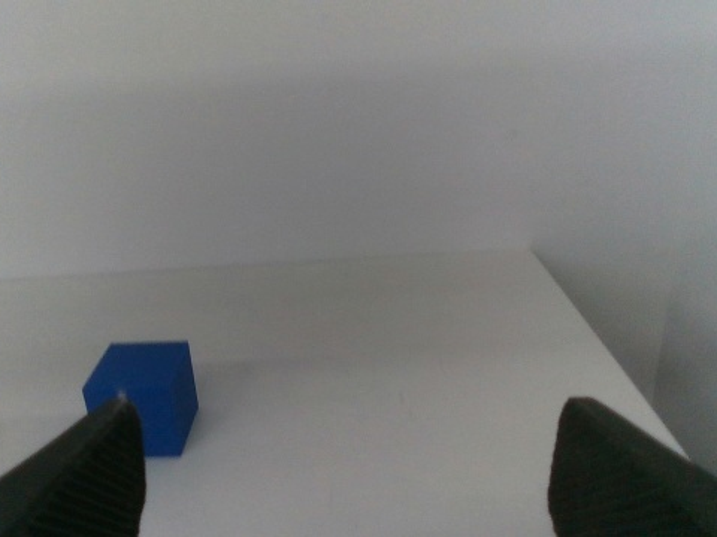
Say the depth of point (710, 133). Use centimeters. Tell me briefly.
Relative to the camera, point (710, 133) sits at a depth of 62.9 centimeters.

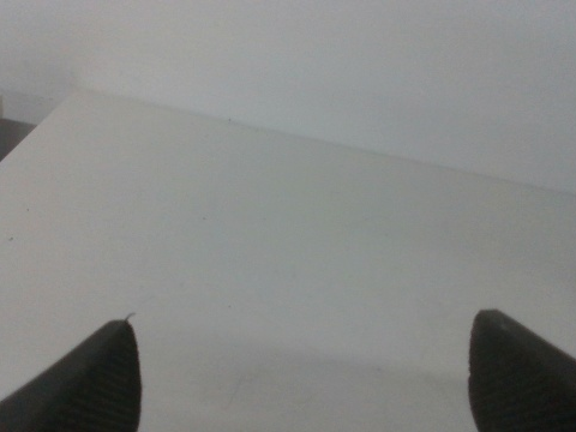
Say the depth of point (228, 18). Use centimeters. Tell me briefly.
Relative to the camera, point (228, 18) sits at a depth of 57.1 centimeters.

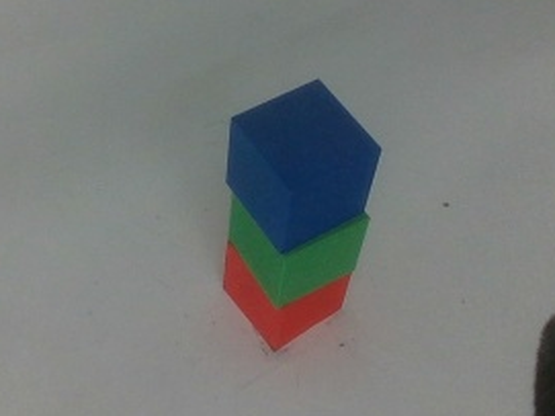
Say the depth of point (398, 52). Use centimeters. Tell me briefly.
Relative to the camera, point (398, 52) sits at a depth of 67.1 centimeters.

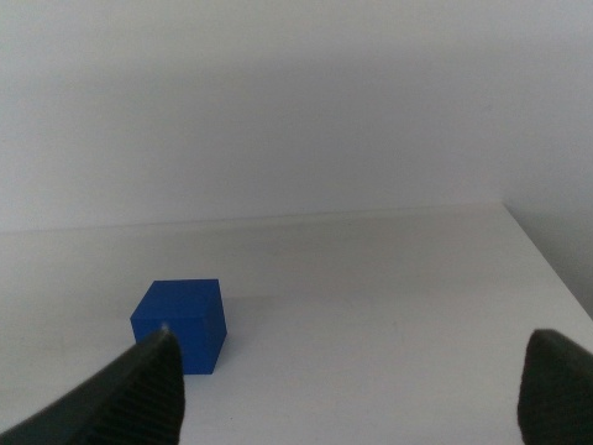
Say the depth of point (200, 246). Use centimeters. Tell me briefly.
Relative to the camera, point (200, 246) sits at a depth of 60.6 centimeters.

